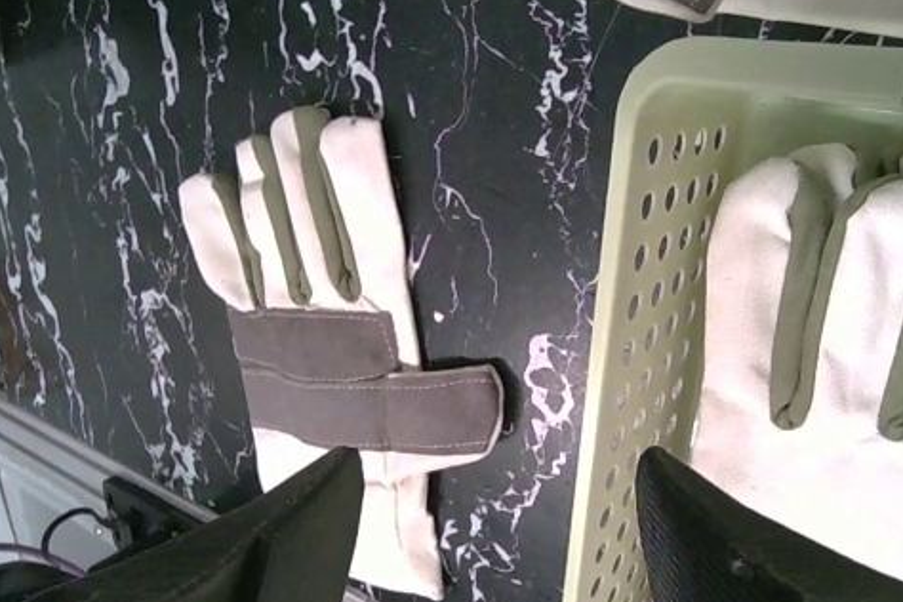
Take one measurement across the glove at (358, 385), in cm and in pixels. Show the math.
Real span ≈ 23.4 cm
Edge pixels: (243, 141), (437, 551)
Span in pixels = sqrt((437 - 243)^2 + (551 - 141)^2) = 454 px
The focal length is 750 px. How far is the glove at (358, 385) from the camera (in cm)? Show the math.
Distance from the camera = focal length * real span / span in pixels = 750 * 23.4 / 454 = 38.7 cm
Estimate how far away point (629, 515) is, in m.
0.269
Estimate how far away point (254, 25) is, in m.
0.359
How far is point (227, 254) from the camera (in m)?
0.402
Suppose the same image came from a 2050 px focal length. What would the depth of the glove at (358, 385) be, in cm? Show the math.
Distance from the camera = focal length * real span / span in pixels = 2050 * 23.4 / 454 = 105.7 cm
